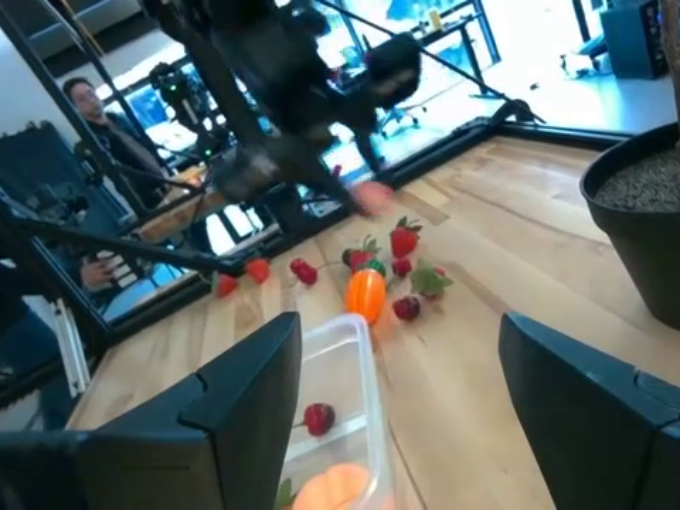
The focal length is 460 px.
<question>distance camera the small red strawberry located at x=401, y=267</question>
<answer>~0.498 m</answer>
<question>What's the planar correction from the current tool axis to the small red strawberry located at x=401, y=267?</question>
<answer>right: 0.023 m, down: 0.131 m</answer>
